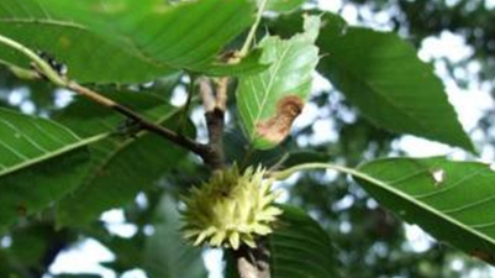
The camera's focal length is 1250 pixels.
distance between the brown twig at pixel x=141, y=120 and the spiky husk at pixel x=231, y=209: 42 mm
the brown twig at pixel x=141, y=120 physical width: 3 mm
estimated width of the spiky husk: 28 mm
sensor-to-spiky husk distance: 343 mm
